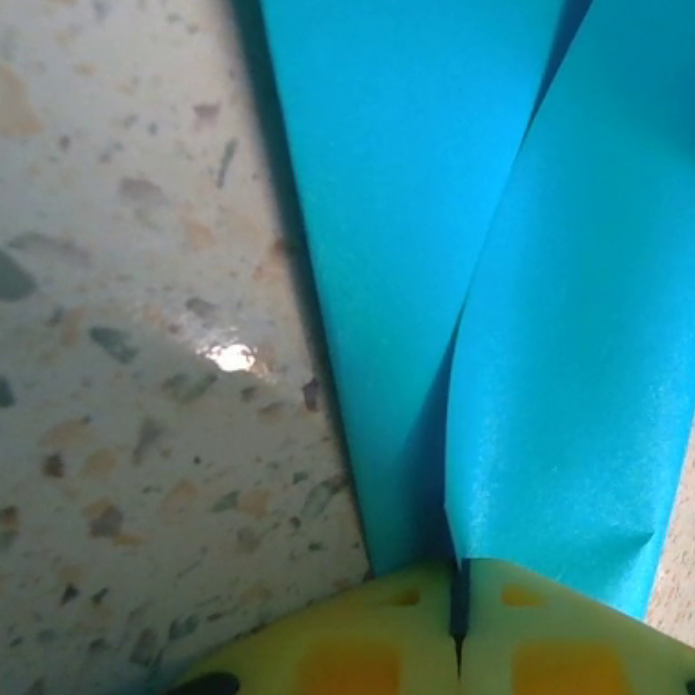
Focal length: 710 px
Gripper-to-thin teal-blue paper sheet seen at (573, 219) alignment offset, please. (in cm) -> Right by 1.3 cm; up by 4.8 cm
how far forward along the tool axis is the thin teal-blue paper sheet seen at (573, 219) relative to the finger tips
(in cm) -> 1.2 cm
